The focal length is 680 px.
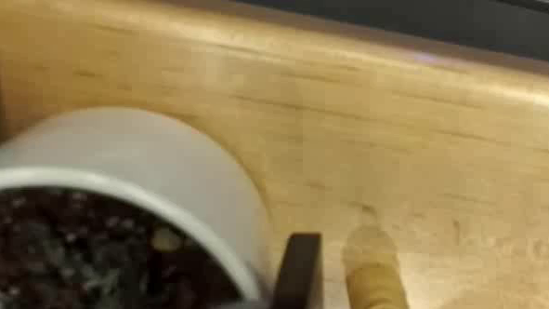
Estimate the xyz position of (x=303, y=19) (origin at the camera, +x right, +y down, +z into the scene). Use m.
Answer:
(0.008, -0.035, 0.180)

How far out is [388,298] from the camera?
0.546ft

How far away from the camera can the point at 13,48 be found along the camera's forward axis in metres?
0.17

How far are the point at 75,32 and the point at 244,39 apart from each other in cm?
3.9

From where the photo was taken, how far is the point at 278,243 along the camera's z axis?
187 mm

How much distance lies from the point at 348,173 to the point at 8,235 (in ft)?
0.27

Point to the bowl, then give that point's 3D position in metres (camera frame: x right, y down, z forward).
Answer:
(158, 154), at (-0.024, 0.000, 0.151)

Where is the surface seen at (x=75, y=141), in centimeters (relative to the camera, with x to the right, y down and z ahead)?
(-4.0, -0.3, 14.9)

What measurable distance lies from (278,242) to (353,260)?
0.02 meters

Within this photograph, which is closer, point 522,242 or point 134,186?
point 134,186

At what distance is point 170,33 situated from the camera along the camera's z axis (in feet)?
0.56

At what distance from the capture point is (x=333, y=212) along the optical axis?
18.3 cm

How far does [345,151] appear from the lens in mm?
177

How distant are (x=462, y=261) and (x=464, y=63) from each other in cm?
5.6

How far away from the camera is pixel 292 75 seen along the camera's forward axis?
0.17 metres

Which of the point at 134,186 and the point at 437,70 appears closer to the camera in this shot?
the point at 134,186

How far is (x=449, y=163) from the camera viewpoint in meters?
0.18

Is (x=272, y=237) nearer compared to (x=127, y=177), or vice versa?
(x=127, y=177)
